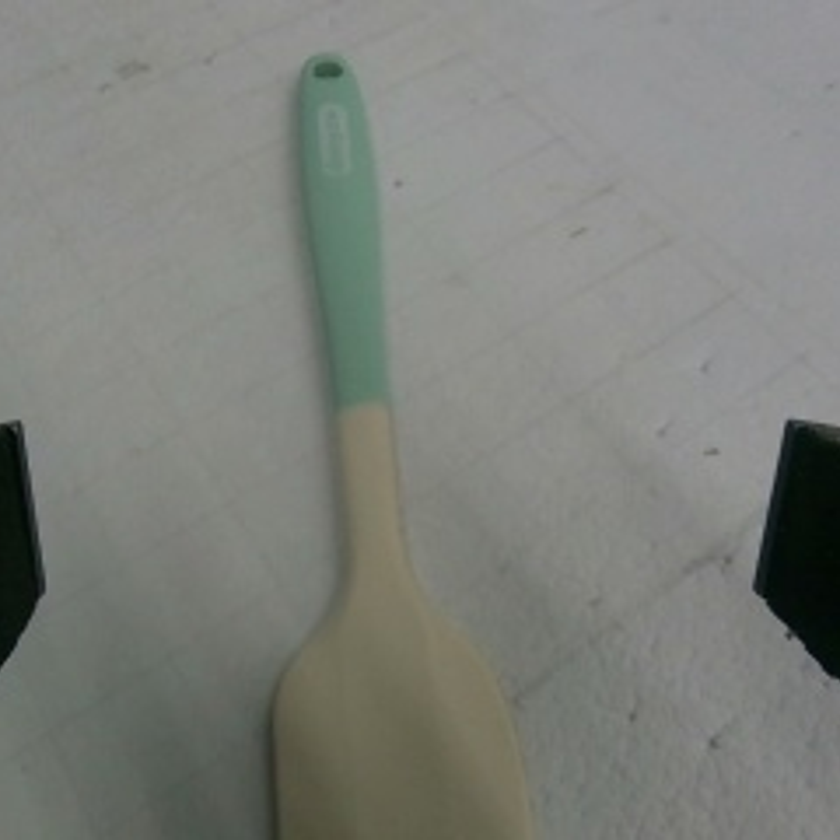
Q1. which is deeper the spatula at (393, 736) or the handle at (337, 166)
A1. handle

